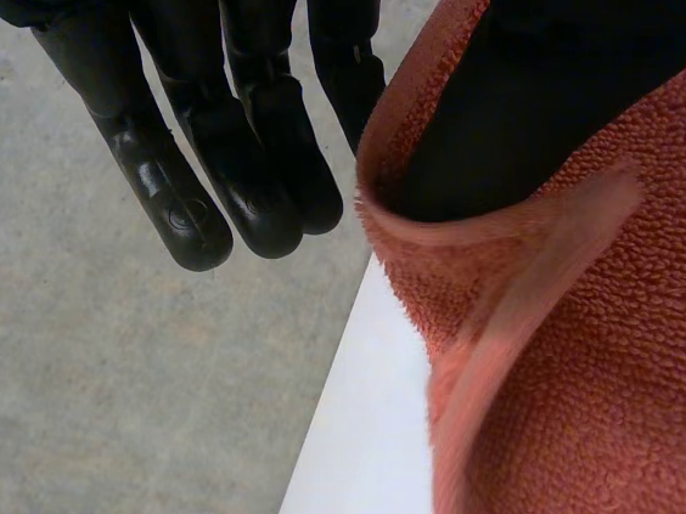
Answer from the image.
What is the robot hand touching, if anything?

Its thumb appears to be tucked into a fold of reddish-orange terry cloth.

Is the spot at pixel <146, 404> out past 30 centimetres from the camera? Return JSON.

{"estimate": true}

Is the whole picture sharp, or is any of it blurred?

Most of it is fairly clear, but part of the fabric's edge near the middle right is blurred.

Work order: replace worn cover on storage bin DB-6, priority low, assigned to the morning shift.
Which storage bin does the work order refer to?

The work order refers to storage bin DB-6.

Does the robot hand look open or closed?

It looks partly open, with the four fingers extended rather than curled into a fist.

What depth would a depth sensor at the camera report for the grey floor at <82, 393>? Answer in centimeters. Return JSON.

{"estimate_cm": 45.4}

